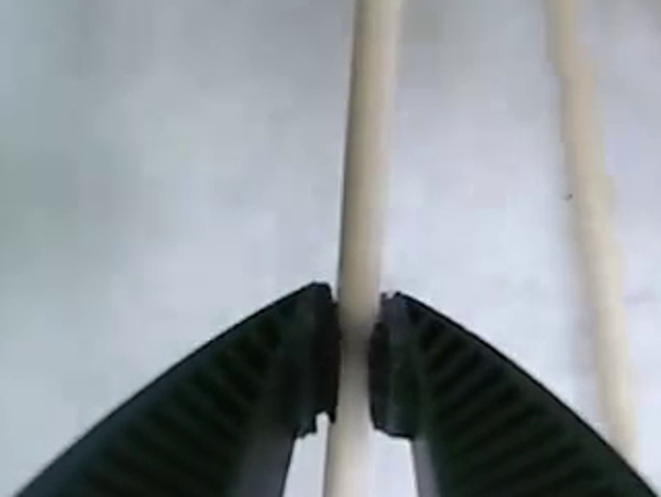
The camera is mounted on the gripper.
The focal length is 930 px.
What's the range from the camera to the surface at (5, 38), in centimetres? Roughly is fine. 17 cm
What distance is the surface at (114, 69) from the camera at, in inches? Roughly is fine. 7 in
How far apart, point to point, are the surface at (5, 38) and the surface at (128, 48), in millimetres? 22 mm
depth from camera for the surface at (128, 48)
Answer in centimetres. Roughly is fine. 18 cm
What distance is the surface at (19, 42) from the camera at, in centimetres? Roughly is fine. 18 cm
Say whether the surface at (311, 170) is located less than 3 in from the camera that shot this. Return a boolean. false
